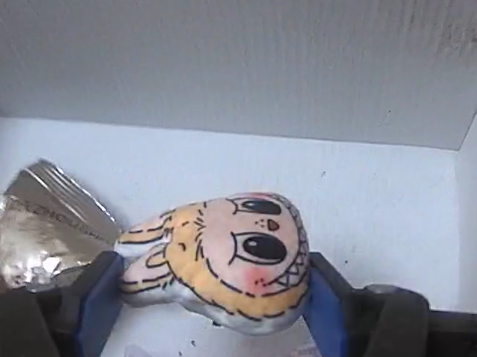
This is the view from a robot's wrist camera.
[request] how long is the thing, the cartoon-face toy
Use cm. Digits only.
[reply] 4.5
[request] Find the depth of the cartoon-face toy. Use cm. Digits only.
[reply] 12.9
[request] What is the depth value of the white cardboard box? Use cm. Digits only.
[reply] 22.9
